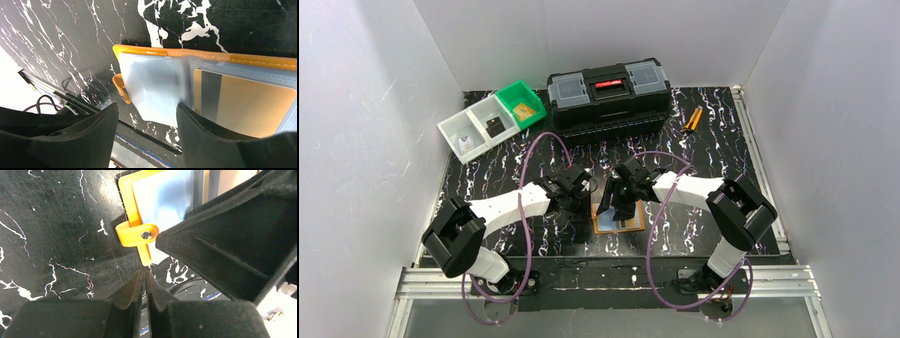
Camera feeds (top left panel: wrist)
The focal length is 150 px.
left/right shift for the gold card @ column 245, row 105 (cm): right by 6.4
